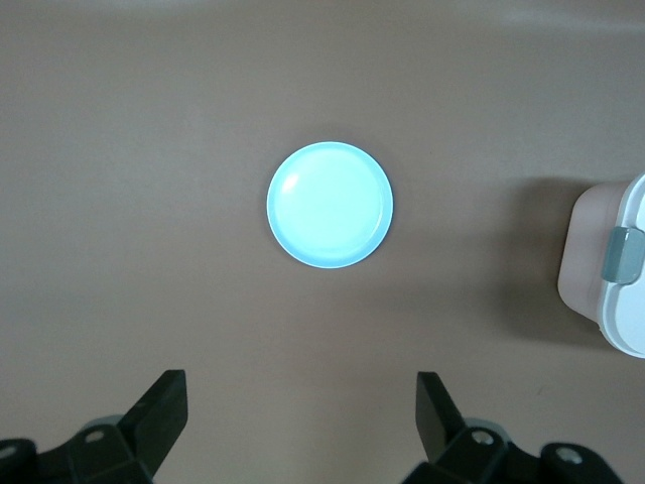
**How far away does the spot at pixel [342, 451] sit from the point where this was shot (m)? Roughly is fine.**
0.64 meters.

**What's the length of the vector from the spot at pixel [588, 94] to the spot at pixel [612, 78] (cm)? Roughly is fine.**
4 centimeters.

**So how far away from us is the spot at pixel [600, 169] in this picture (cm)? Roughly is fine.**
59 centimeters.

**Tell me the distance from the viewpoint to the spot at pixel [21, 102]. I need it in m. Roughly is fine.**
0.58 meters.

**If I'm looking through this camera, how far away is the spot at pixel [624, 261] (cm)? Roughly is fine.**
45 centimeters.

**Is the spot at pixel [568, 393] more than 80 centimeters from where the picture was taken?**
No.

